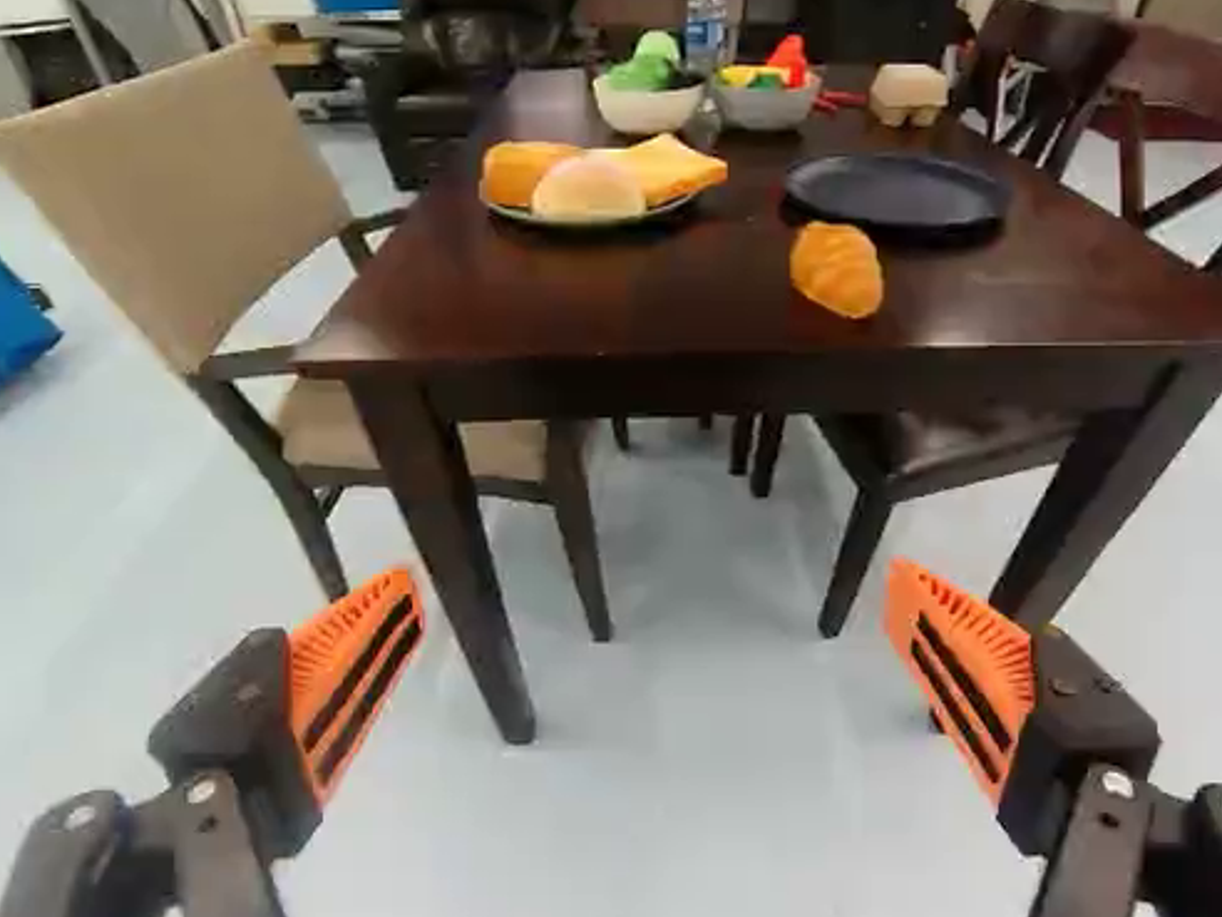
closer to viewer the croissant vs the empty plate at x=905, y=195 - The croissant
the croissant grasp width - 7 cm
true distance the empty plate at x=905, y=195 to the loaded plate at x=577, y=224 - 39 cm
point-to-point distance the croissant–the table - 26 cm
